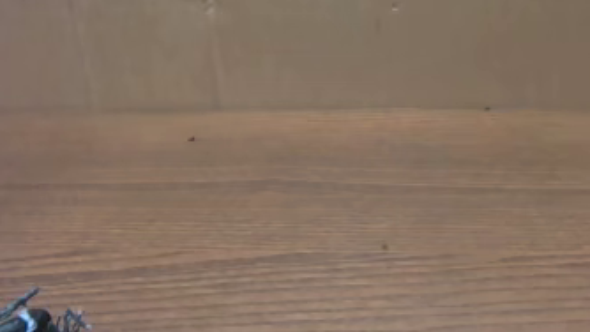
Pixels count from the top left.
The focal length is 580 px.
| point (279, 290) camera distance | 38 cm |
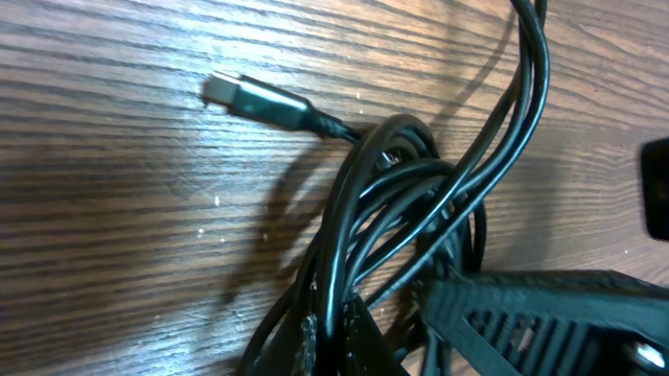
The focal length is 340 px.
| point (82, 271) camera distance | 9 cm |
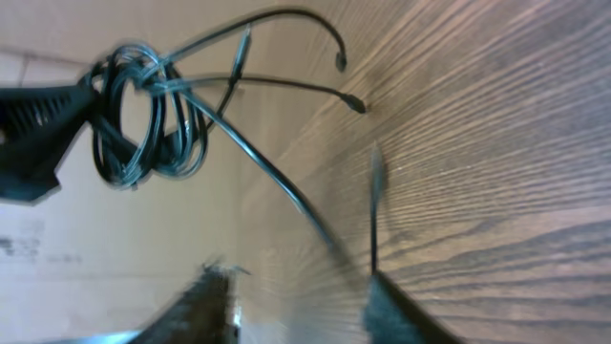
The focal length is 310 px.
| point (349, 205) camera distance | 30 cm |
